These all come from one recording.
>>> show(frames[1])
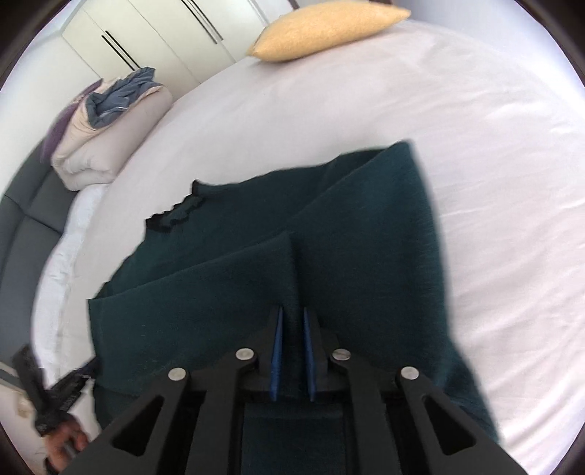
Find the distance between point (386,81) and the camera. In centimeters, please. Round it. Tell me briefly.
23cm.
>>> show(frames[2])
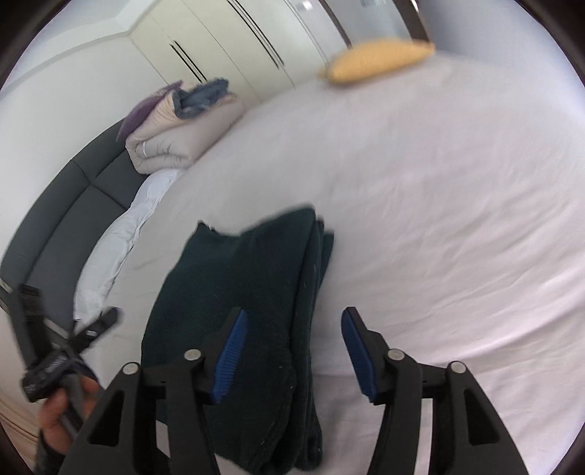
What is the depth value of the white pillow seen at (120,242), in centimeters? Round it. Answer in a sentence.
I'd estimate 79cm.
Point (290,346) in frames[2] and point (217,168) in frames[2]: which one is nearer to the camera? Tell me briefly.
Point (290,346) in frames[2], I think.
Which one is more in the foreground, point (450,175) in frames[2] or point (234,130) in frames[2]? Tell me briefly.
Closer: point (450,175) in frames[2]
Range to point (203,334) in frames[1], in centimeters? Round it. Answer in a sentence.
It's roughly 15cm from the lens.
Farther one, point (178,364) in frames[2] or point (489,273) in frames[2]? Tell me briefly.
Point (489,273) in frames[2].
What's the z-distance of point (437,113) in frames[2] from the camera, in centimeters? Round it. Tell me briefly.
28cm from the camera.
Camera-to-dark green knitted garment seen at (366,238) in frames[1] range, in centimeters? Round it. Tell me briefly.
13cm from the camera.
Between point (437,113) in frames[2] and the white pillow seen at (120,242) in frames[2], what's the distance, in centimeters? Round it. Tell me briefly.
116cm
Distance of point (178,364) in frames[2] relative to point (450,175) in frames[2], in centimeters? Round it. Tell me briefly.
Close to 28cm.
